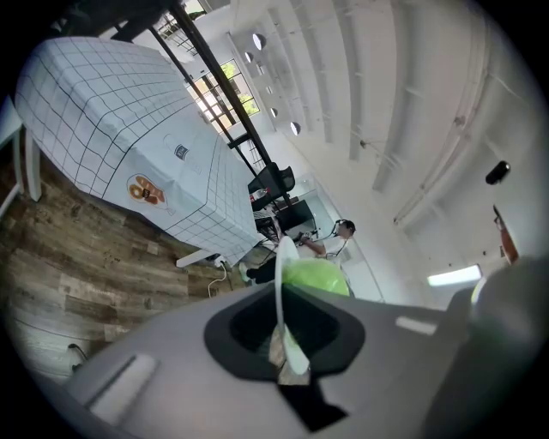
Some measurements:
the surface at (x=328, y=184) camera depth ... 395 cm
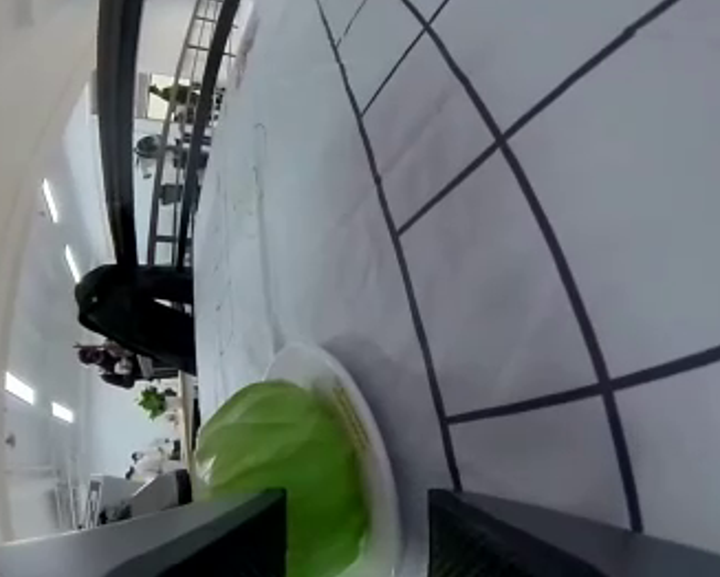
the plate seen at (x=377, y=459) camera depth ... 11 cm
